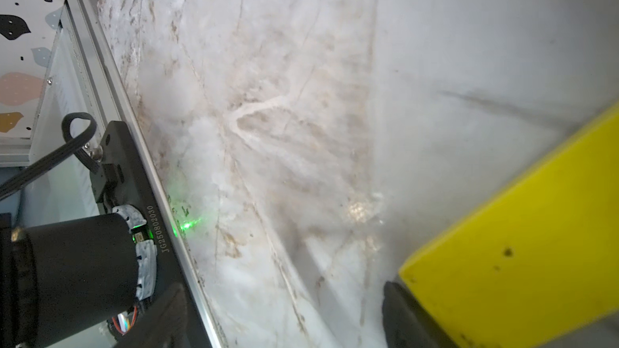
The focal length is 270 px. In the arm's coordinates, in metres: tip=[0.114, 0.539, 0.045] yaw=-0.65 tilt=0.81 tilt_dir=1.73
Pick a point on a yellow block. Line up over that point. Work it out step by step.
Yellow block: pixel (562, 252)
Going straight down, the gripper lands at: (321, 276)
Gap right in the image: about 0.071 m
Gap up in the image: about 0.025 m
Image right, in the arm's axes = (cos(yaw), sin(yaw)) = (cos(-0.65), sin(-0.65)) = (0.796, -0.605)
Image up, in the arm's axes = (-sin(yaw), cos(yaw)) = (0.605, 0.796)
Move = gap right * image right + gap up * image up = 0.071 * (0.796, -0.605) + 0.025 * (0.605, 0.796) = (0.072, -0.023) m
New position = tip + move = (0.114, 0.539) + (0.072, -0.023) = (0.186, 0.516) m
Length of the move = sqrt(0.072^2 + (-0.023)^2) = 0.076 m
Lined up before the move (within 0.02 m)? 0.076 >= 0.02, so no
